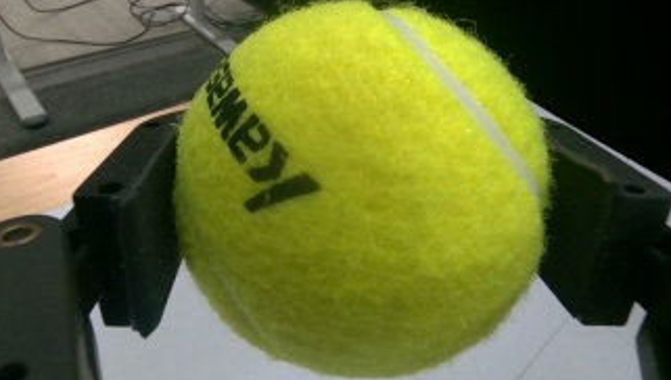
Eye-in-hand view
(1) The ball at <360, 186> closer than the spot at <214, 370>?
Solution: yes
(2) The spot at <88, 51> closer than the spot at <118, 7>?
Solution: yes
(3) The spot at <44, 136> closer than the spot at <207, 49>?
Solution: yes
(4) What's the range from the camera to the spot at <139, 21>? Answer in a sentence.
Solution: The distance from the camera to the spot at <139, 21> comes out to 1.99 meters.
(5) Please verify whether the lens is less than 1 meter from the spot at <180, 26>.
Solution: no
